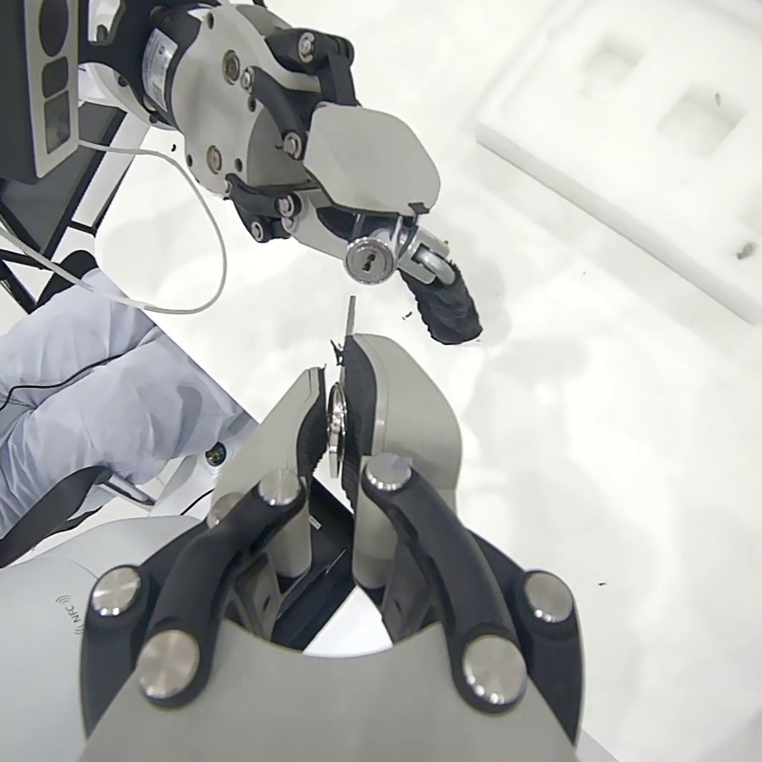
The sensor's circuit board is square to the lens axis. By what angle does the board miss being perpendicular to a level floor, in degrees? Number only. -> 72
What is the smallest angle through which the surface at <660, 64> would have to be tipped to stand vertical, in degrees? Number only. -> 88
